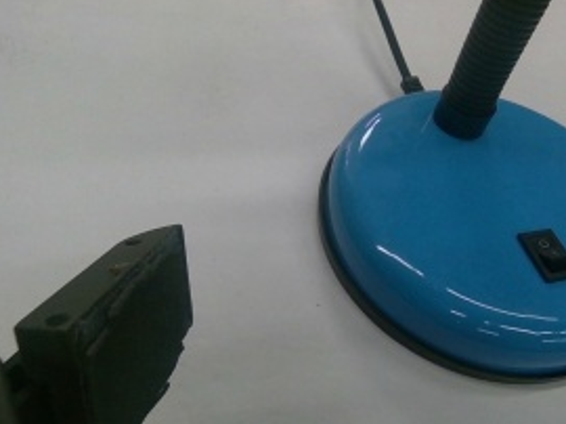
(1) how long is the black rocker switch
Solution: About 19 mm
(2) How far off is the black rocker switch from whoever took this picture?
Solution: About 160 mm
